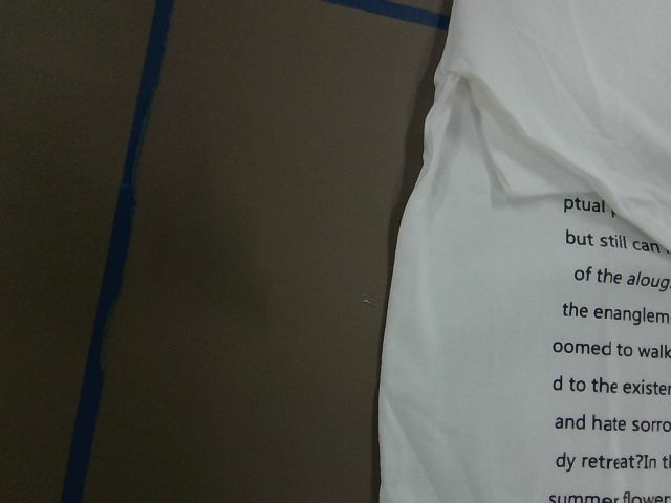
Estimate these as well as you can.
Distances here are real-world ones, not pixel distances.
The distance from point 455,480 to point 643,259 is 7.1 inches.
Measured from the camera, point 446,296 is 11.2 inches away.
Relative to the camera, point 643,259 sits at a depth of 12.1 inches.
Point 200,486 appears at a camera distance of 10.1 inches.
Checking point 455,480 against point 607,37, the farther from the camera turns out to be point 607,37.
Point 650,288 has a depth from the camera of 12.1 inches.
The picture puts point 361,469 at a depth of 10.6 inches.
